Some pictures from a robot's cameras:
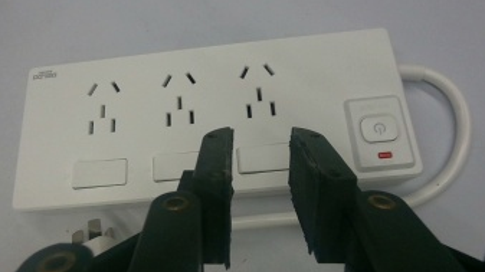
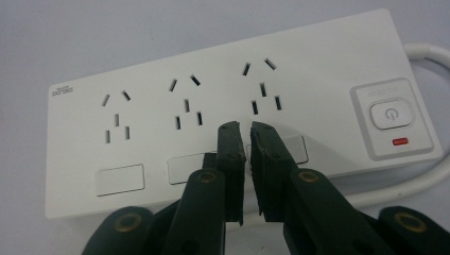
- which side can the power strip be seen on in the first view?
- Left.
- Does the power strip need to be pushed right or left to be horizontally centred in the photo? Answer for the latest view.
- Left.
